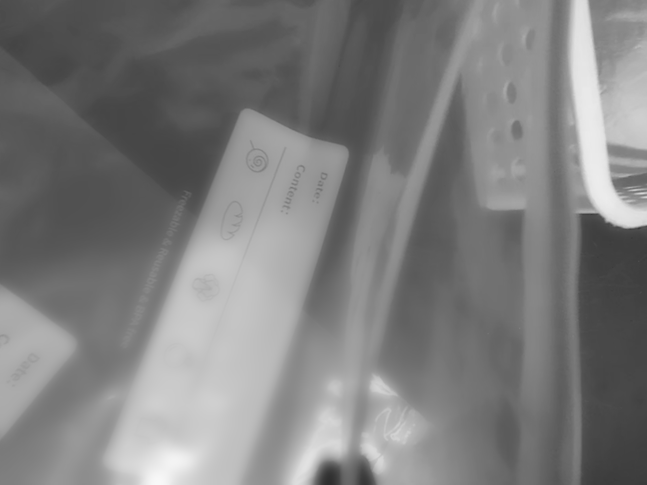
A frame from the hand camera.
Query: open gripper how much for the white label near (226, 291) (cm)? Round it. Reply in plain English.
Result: roughly 5 centimeters
